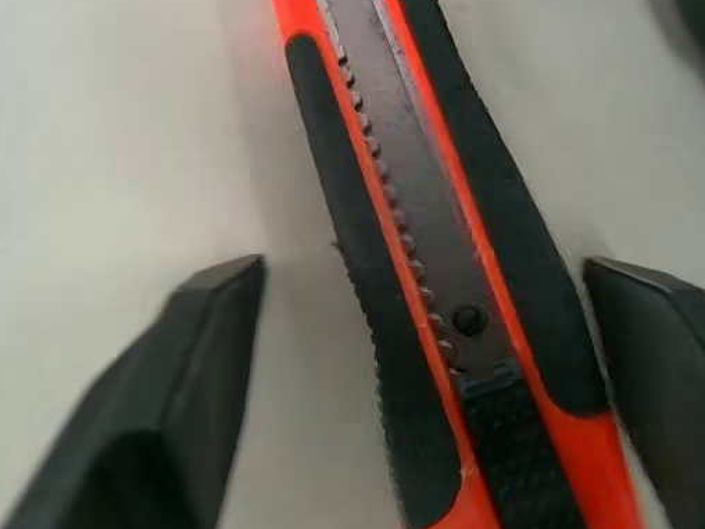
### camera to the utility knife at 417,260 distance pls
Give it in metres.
0.091

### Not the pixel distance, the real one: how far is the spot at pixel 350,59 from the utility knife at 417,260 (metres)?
0.039

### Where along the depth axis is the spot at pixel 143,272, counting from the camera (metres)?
0.099

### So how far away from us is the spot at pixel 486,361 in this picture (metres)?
0.086

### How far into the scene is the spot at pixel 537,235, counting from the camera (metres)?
0.089

